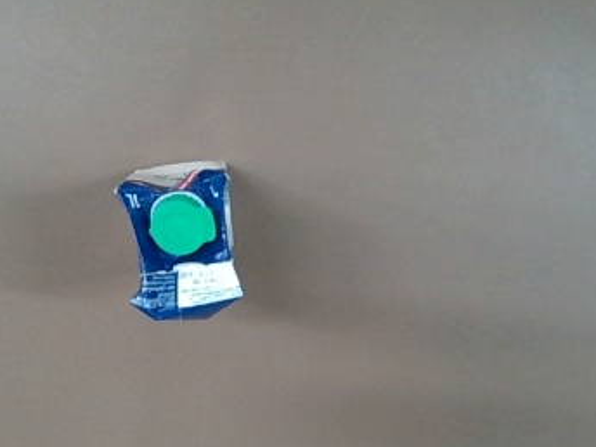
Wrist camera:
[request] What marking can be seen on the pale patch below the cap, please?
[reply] Small printed text
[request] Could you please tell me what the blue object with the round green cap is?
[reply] It is a drink carton, seen from its capped end.
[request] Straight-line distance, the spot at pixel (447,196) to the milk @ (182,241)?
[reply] roughly 28.6 centimeters
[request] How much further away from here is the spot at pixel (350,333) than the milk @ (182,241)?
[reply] roughly 22.3 centimeters
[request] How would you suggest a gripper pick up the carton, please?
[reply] Grip it gently by its opposite sides, avoiding the cap and not squeezing too hard in case it crushes or spills.
